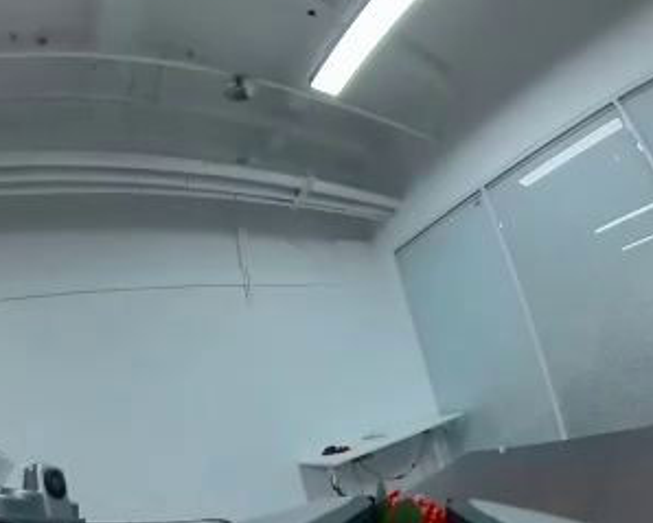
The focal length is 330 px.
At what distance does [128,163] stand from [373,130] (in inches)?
82.37

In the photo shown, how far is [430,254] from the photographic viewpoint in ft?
8.762

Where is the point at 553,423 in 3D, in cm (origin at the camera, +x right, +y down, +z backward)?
(141.5, 99.4, -158.1)

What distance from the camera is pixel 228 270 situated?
2.616 meters

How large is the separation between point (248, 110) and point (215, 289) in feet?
4.588

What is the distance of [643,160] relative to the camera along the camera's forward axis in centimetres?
130.2

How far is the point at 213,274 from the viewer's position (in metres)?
2.550

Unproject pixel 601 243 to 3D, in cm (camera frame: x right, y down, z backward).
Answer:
(152.2, -18.1, -148.6)

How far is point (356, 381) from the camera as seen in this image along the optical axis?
8.199 ft

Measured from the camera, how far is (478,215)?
2.279m

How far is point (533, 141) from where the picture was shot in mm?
1942

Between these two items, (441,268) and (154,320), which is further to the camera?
(441,268)

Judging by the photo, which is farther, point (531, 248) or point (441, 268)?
point (441, 268)

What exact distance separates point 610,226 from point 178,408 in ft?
9.365

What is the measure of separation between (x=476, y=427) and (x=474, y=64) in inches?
114.76

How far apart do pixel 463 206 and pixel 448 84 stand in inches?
41.70

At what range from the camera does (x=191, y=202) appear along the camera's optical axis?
279.7 cm

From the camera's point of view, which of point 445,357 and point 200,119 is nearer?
point 445,357

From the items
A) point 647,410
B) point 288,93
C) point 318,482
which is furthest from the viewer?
point 288,93

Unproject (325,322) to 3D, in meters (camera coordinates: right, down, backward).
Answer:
(-0.018, 0.489, -2.673)

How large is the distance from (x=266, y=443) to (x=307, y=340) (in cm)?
83.1

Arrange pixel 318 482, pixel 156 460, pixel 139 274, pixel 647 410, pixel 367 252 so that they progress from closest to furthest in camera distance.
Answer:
pixel 647 410, pixel 156 460, pixel 318 482, pixel 139 274, pixel 367 252

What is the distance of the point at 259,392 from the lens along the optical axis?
2.230 m
